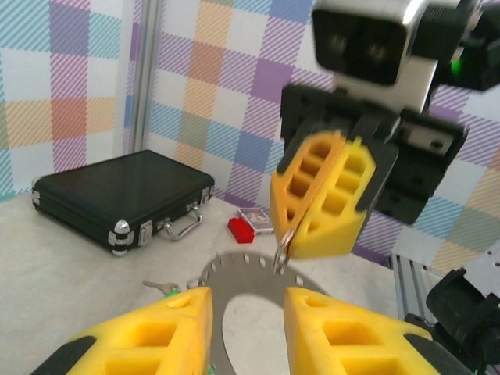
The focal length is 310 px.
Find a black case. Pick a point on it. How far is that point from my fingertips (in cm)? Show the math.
Where the fingertips would meet: at (248, 304), depth ≈ 9.3 cm
Black case: at (119, 201), depth ≈ 51.5 cm
Forward = object depth - fingertip depth = 51.5 - 9.3 = 42.2 cm
Right of the fingertips ≈ -21.4 cm
Down from the fingertips ≈ -1.4 cm
Straight-line distance = √(forward² + right² + down²) = √(42.2² + (-21.4)² + (-1.4)²) = 47.3 cm
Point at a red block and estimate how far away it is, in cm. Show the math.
Position in the image: (242, 230)
Edge pixels: (233, 235), (249, 225)
Span in pixels = √((249 - 233)² + (235 - 225)²) = 19 px
Physical span ≈ 3.8 cm
Distance from the camera = focal length · physical span / span in pixels = 310 · 3.8 / 19 = 62.0 cm
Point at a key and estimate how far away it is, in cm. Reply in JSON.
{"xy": [167, 288], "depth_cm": 45.3}
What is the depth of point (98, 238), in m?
0.485
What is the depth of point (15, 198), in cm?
56.0
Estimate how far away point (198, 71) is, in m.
0.776
